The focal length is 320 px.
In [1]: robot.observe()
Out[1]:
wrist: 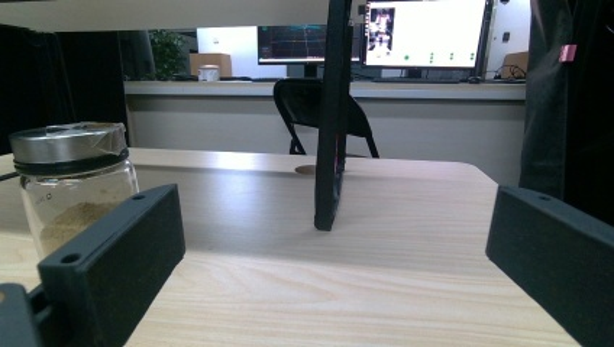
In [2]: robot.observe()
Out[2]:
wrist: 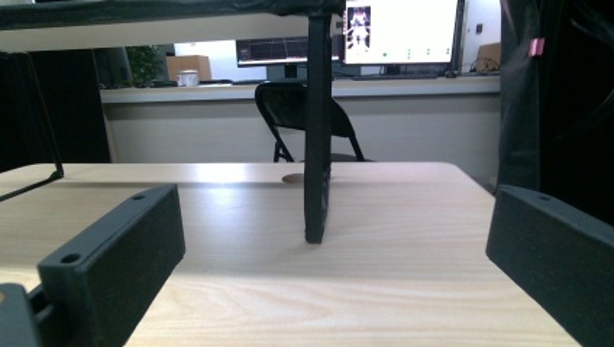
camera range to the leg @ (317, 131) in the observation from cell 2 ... 32.4 cm
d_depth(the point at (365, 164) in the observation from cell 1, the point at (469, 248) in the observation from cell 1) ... 29.1 cm
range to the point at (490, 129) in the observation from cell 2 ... 153.6 cm
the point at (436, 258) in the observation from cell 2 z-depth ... 31.3 cm
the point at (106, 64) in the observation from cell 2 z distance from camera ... 197.0 cm
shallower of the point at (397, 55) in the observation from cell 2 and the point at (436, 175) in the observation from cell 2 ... the point at (436, 175) in the observation from cell 2
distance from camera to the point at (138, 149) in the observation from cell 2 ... 177.1 cm
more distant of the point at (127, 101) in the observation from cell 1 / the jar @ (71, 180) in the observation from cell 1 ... the point at (127, 101) in the observation from cell 1
